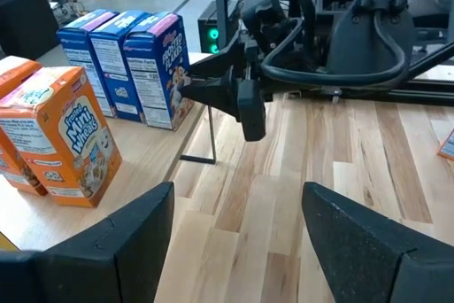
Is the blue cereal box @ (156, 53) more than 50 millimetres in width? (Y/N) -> Y
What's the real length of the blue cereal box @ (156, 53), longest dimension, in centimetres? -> Best guess, 13.2 centimetres.
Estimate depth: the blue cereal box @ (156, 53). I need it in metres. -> About 0.298 metres.
